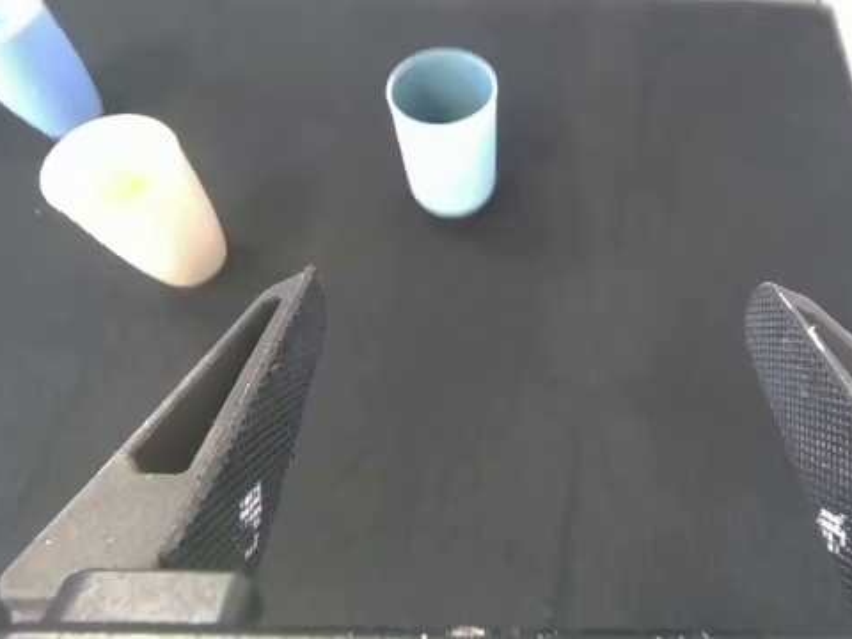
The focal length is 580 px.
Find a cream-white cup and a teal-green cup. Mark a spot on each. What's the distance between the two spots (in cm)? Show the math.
Cream-white cup: pixel (135, 196), depth ≈ 36.2 cm
Teal-green cup: pixel (444, 132), depth ≈ 35.8 cm
Gap across the image ≈ 20.0 cm
Depth gap = 36.2 - 35.8 = 0.4 cm
Distance = √(gap across the image² + depth gap²) = √(20.0² + 0.4²) = 20.0 cm
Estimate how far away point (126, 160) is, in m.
0.355
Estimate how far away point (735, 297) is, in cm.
41.6
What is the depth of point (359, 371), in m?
0.388
